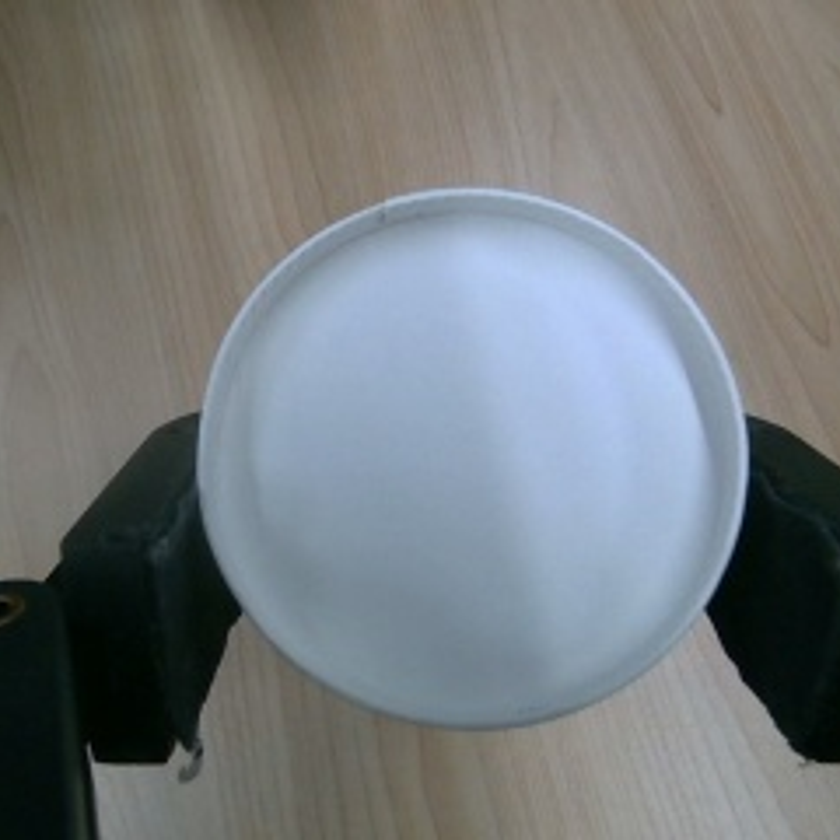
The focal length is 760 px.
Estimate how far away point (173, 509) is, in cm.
7.4
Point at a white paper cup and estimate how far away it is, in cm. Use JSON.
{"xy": [470, 460], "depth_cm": 7.8}
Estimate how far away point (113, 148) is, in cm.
30.9
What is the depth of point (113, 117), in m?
0.313
